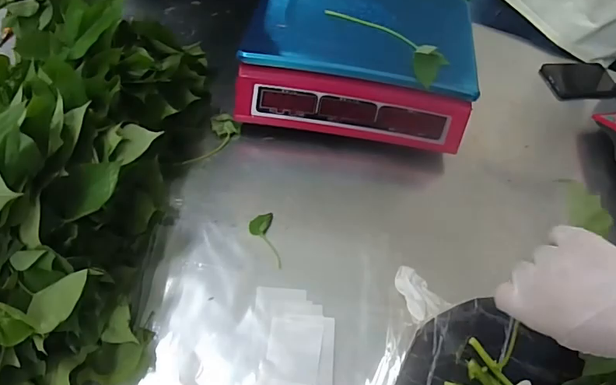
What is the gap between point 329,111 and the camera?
58.2cm

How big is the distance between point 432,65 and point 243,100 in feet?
0.759

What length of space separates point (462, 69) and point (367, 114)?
0.431 feet

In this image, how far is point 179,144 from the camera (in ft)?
1.923

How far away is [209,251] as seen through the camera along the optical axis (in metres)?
0.527

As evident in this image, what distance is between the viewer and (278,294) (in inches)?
19.78

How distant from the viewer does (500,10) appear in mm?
835

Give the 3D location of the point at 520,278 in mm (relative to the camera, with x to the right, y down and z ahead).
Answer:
(140, 56, 290)

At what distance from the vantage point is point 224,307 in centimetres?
49.2

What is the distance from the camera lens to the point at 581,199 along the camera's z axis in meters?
0.314

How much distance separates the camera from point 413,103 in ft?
1.858

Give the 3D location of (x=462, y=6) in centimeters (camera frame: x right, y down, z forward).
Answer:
(20.5, -27.8, 63.4)

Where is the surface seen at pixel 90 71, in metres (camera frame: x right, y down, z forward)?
(-0.239, -0.137, 0.469)

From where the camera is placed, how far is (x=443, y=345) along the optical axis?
372mm
